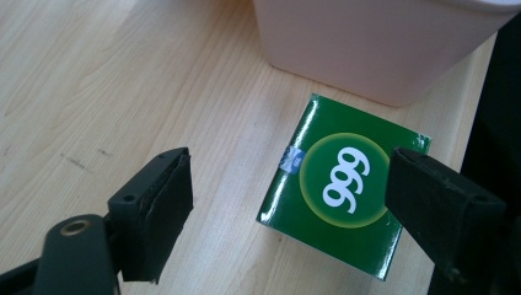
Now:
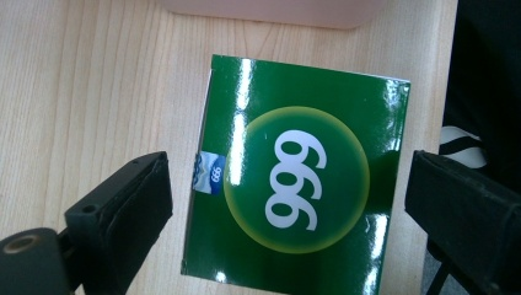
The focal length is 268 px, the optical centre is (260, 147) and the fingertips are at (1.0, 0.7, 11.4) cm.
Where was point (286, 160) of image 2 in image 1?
[343, 164]
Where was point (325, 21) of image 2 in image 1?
[377, 96]
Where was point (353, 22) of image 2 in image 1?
[396, 102]
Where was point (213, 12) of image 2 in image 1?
[300, 72]
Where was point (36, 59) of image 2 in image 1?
[171, 72]
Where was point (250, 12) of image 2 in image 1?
[326, 77]
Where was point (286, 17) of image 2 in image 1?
[350, 86]
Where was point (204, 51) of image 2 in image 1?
[287, 95]
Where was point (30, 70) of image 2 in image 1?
[164, 78]
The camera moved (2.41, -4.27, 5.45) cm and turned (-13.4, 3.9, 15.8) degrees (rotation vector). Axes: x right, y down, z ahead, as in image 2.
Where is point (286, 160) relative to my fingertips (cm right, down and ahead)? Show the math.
Same point in image 1: (343, 164)
Lens distortion: small
Without the rotation = (343, 164) rotated by (13.4, -3.9, -15.8) degrees = (318, 81)
Parallax in y = 81 − 160 = -79 px
Pixels from centre = 81 − 147 = -66 px
Depth = (focal length × move down − pixels from centre × move ahead) / parallax = (268 × (-4.27) − (-66) × 5.45) / (-79) = (-1144.36 − (-359.7)) / (-79) = -784.66 / (-79) = 9.9 cm
Right of the camera = (x − centre x) × depth / focal length = (286 − 260) × 9.9 / 268 = 1.0 cm
Down from the camera = (y − centre y) × depth / focal length = (160 − 147) × 9.9 / 268 = 0.5 cm
Offset = (right, down, depth) − fingertips = (1.0, 0.5, 9.9) − (1.0, 0.7, 11.4) = (0.0, -0.2, -1.5) cm
Between the fingers? yes
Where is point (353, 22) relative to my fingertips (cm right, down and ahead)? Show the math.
Same point in image 1: (396, 102)
Lens distortion: small
Without the rotation = (396, 102) rotated by (13.4, -3.9, -15.8) degrees = (357, 1)
Parallax in y = 1 − 22 = -21 px
Pixels from centre = 1 − 147 = -146 px
Depth = (focal length × move down − pixels from centre × move ahead) / parallax = (268 × (-4.27) − (-146) × 5.45) / (-21) = (-1144.36 − (-795.7)) / (-21) = -348.66 / (-21) = 16.6 cm
Right of the camera = (x − centre x) × depth / focal length = (353 − 260) × 16.6 / 268 = 5.8 cm
Down from the camera = (y − centre y) × depth / focal length = (22 − 147) × 16.6 / 268 = -7.7 cm
Offset = (right, down, depth) − fingertips = (5.8, -7.7, 16.6) − (1.0, 0.7, 11.4) = (4.8, -8.4, 5.2) cm
Between the fingers? no
